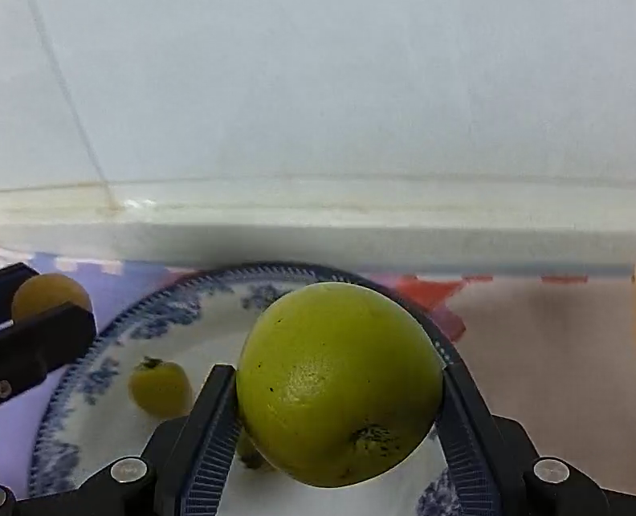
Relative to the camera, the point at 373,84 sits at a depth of 21.0cm.
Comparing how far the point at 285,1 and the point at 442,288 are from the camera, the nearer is the point at 285,1.
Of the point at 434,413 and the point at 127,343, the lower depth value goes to the point at 434,413.
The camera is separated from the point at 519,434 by 8.2cm.
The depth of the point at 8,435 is 23.2cm.
